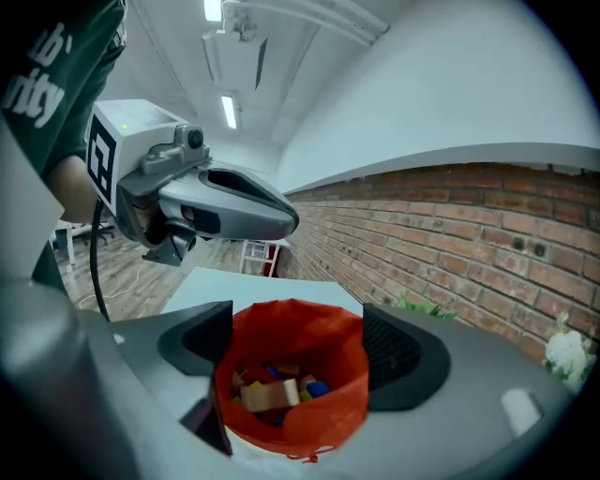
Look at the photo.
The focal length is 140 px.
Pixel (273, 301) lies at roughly 21.1 cm from the camera.
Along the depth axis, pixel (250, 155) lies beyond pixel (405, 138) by 316.0 cm.
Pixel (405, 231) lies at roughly 54.0 cm from the camera.
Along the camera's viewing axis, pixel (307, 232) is 155.2 cm out.
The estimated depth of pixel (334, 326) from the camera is 17.8 cm.
